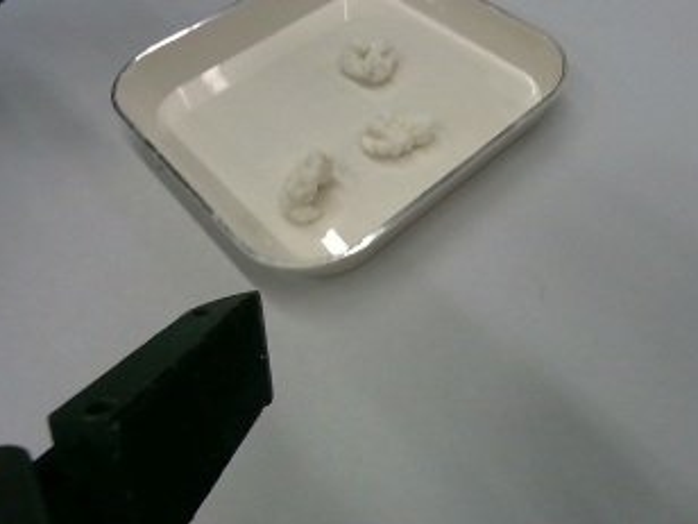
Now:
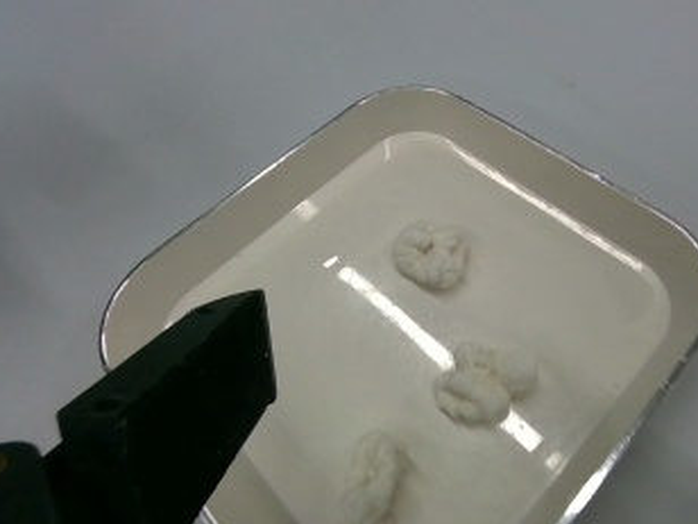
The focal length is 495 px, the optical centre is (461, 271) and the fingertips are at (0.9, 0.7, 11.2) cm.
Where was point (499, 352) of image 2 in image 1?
[408, 113]
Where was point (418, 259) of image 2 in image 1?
[357, 61]
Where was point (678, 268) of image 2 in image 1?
[545, 66]
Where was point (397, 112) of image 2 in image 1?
out of view
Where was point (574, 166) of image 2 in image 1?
out of view
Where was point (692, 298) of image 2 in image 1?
[548, 79]
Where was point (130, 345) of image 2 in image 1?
[133, 109]
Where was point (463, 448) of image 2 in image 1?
[376, 175]
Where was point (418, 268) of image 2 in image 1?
[356, 67]
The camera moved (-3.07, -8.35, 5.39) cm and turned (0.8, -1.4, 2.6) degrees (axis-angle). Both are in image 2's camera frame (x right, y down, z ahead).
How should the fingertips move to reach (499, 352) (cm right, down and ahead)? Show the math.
Match in image 1: (408, 113)
Lens distortion: small
Without the rotation = (408, 113) rotated by (-0.8, 1.4, -2.6) degrees = (414, 123)
Shift in y = 123 − 352 = -229 px
Pixels from centre = 123 − 271 = -148 px
Depth = (focal length × move down − pixels from centre × move ahead) ÷ shift = (495 × (-8.35) − (-148) × 5.39) ÷ (-229) = (-4133.25 − (-797.72)) ÷ (-229) = -3335.53 ÷ (-229) = 14.6 cm
Right of the camera = (x − centre x) × depth ÷ focal length = (499 − 461) × 14.6 ÷ 495 = 1.1 cm
Down from the camera = (y − centre y) × depth ÷ focal length = (352 − 271) × 14.6 ÷ 495 = 2.4 cm
Offset = (right, down, depth) − fingertips = (1.1, 2.4, 14.6) − (0.9, 0.7, 11.2) = (0.2, 1.7, 3.4) cm
Between the fingers? no
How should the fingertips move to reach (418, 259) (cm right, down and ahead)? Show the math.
Match in image 1: (357, 61)
Lens distortion: small
Without the rotation = (357, 61) rotated by (-0.8, 1.4, -2.6) degrees = (361, 75)
Shift in y = 75 − 259 = -184 px
Pixels from centre = 75 − 271 = -196 px
Depth = (focal length × move down − pixels from centre × move ahead) ÷ shift = (495 × (-8.35) − (-196) × 5.39) ÷ (-184) = (-4133.25 − (-1056.44)) ÷ (-184) = -3076.81 ÷ (-184) = 16.7 cm
Right of the camera = (x − centre x) × depth ÷ focal length = (418 − 461) × 16.7 ÷ 495 = -1.5 cm
Down from the camera = (y − centre y) × depth ÷ focal length = (259 − 271) × 16.7 ÷ 495 = -0.4 cm
Offset = (right, down, depth) − fingertips = (-1.5, -0.4, 16.7) − (0.9, 0.7, 11.2) = (-2.4, -1.1, 5.5) cm
Between the fingers? no
